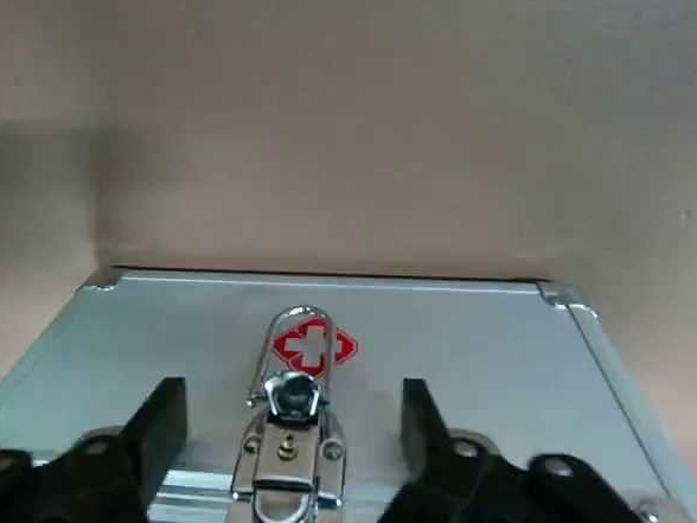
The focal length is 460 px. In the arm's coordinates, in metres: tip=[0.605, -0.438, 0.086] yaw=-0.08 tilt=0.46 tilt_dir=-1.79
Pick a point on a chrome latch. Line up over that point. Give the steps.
Chrome latch: pixel (292, 452)
Spot straight below the gripper: (295, 394)
Offset right in the image ≈ 0.002 m
Offset up in the image ≈ 0.001 m
Image right, in the arm's axes = (cos(yaw), sin(yaw)) = (cos(-0.08), sin(-0.08)) = (0.997, -0.080)
Image up, in the arm's axes = (-sin(yaw), cos(yaw)) = (0.080, 0.997)
Move = offset right · image right + offset up · image up = 0.002 · (0.997, -0.080) + 0.001 · (0.080, 0.997) = (0.002, 0.001) m
Goal = tip + move = (0.605, -0.438) + (0.002, 0.001) = (0.607, -0.437) m
Distance to move = √(0.002² + 0.001²) = 0.002 m
Lined up already (within 0.02 m)? 0.002 < 0.02, so yes
